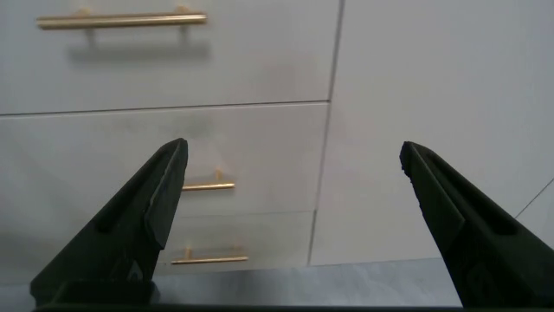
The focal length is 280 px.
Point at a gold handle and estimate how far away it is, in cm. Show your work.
Position in the image: (81, 21)
Opposite edges: (36, 21), (206, 15)
Apparent size = √((206 − 36)² + (21 − 15)²) = 170 px
Actual size ≈ 13.9 cm
Distance from the camera = focal length × actual size / apparent size = 280 × 13.9 / 170 = 22.9 cm
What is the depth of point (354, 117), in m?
0.371
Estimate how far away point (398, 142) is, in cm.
41.2
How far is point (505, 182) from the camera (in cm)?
51.2
